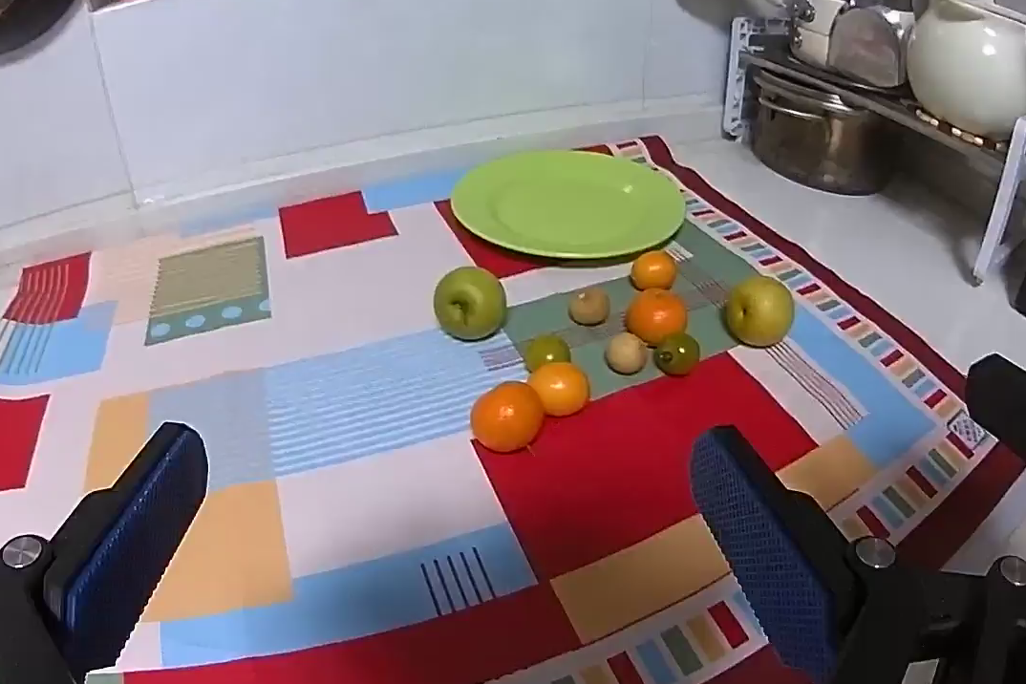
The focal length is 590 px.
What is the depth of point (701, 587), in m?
0.228
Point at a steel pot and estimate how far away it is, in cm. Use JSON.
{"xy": [813, 136], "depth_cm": 55.2}
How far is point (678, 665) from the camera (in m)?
0.196
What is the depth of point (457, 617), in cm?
23.1
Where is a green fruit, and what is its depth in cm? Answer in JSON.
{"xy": [674, 355], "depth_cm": 34.5}
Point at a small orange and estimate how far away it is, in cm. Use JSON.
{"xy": [504, 416], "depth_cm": 30.0}
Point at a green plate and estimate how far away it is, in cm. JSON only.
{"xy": [558, 204], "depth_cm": 55.7}
